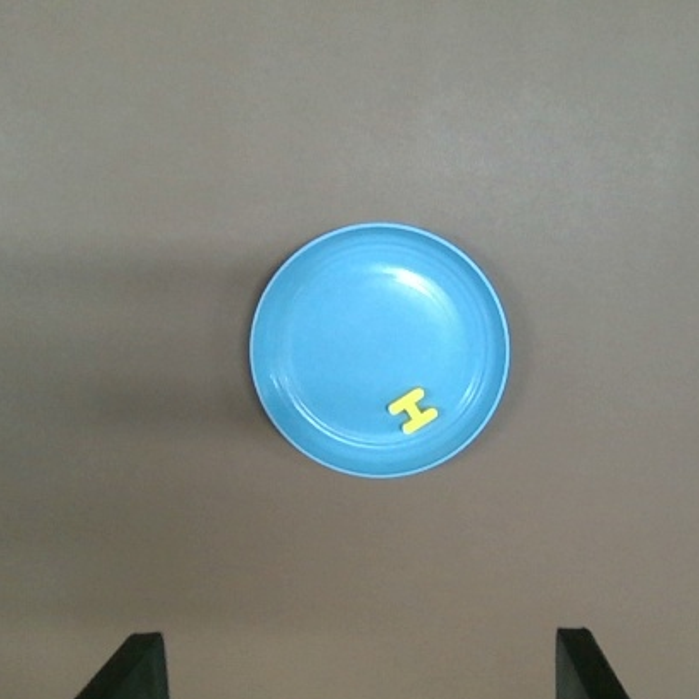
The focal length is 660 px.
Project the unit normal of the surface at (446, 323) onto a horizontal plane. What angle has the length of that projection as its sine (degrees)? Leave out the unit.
3

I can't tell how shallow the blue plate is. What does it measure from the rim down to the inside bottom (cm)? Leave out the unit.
1.7

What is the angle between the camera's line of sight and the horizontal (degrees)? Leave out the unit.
79

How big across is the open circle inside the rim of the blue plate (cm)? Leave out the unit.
18.6

